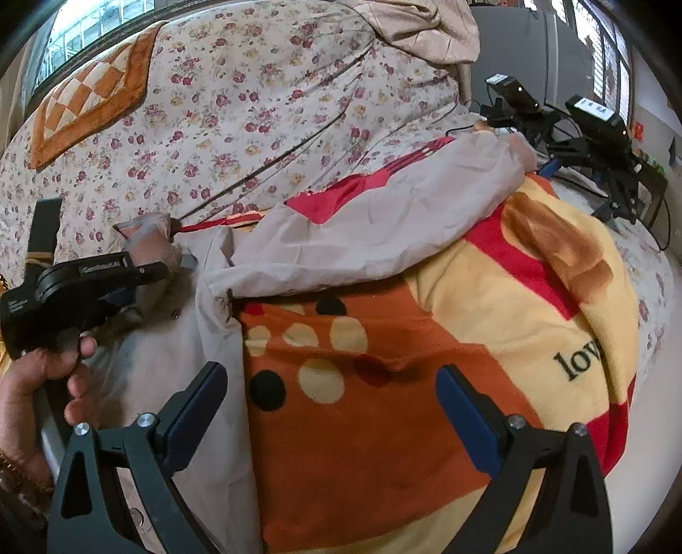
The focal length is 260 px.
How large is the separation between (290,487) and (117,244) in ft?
1.52

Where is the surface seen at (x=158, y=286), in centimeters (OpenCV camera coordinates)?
(-17.4, -0.4, 22.4)

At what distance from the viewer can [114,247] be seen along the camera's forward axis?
347mm

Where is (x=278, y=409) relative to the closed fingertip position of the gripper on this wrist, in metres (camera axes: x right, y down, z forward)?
(-0.036, 0.046, 0.035)

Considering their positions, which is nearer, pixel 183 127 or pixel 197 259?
pixel 197 259

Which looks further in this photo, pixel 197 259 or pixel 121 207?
pixel 121 207

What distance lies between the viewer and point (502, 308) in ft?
0.58

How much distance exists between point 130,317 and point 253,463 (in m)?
0.19

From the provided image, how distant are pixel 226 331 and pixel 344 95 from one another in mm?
485

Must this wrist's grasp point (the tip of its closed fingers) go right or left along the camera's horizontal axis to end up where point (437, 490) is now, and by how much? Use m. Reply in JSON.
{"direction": "right", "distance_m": 0.065}

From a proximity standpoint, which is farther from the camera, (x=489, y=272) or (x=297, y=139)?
(x=297, y=139)

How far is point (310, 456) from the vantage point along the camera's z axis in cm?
14.1

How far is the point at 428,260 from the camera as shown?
0.811 ft

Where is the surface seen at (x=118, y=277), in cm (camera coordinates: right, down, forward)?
(-16.6, -1.0, 15.6)

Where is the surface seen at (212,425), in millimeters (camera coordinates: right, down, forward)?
(-79, 91, 147)

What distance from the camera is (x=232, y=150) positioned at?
0.41 meters

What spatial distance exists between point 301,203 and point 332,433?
1.039ft

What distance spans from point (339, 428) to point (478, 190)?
24.2 cm

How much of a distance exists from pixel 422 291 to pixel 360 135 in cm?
35.6

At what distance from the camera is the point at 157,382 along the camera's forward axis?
17.0 centimetres

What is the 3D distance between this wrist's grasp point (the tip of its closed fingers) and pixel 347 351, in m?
0.06

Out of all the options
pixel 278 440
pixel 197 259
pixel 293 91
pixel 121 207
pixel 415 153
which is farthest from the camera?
pixel 293 91

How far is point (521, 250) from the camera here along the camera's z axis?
0.19m

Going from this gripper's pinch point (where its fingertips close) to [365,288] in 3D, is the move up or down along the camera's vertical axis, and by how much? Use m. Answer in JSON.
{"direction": "up", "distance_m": 0.039}

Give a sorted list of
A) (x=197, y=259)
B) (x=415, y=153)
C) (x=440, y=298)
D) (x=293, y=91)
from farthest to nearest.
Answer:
(x=293, y=91)
(x=415, y=153)
(x=197, y=259)
(x=440, y=298)

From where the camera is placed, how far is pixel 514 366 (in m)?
0.15

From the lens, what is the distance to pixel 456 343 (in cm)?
18.9
